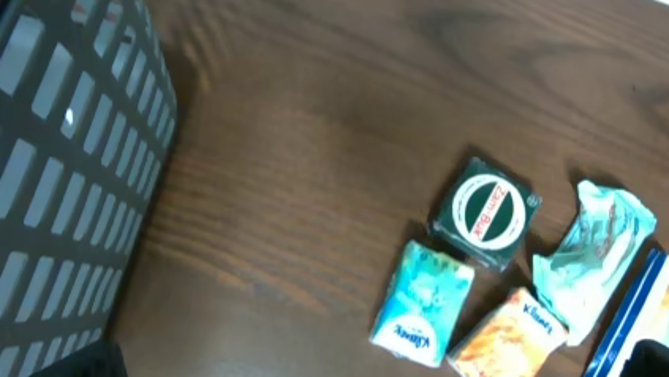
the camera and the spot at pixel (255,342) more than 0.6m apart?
nope
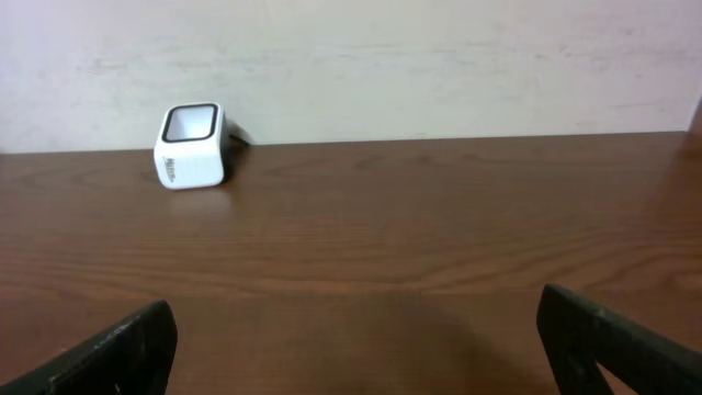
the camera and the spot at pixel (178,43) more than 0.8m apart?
nope
